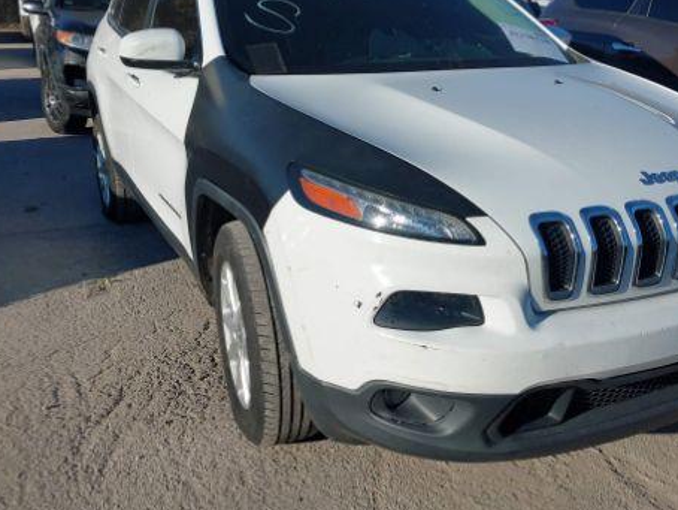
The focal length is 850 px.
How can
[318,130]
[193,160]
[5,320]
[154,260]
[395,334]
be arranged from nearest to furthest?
1. [395,334]
2. [318,130]
3. [193,160]
4. [5,320]
5. [154,260]

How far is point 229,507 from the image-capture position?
107 inches

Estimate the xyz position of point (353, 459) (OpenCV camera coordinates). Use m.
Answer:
(0.05, 0.70, 2.94)

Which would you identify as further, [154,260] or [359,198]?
[154,260]

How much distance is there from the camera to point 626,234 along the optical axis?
2.35m

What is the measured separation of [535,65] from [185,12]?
1.56 meters

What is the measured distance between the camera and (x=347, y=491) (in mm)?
2785

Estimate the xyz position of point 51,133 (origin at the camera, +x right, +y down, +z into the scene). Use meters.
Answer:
(-2.82, -1.19, 8.50)

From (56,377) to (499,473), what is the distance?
72.0 inches

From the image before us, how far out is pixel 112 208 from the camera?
17.6 ft

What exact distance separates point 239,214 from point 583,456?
4.75 feet

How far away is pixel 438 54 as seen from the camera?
11.9ft

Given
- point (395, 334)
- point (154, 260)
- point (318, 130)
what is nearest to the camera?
point (395, 334)

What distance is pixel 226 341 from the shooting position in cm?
311

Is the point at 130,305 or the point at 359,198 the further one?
the point at 130,305

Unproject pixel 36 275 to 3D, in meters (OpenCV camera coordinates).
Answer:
(-1.61, 0.11, 4.64)

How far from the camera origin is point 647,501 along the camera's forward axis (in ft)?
8.88

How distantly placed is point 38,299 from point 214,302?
4.91ft

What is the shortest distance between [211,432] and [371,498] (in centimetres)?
69

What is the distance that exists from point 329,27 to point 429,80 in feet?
1.85

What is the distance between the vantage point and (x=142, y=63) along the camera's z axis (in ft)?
11.1

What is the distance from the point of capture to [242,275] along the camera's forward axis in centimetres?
270
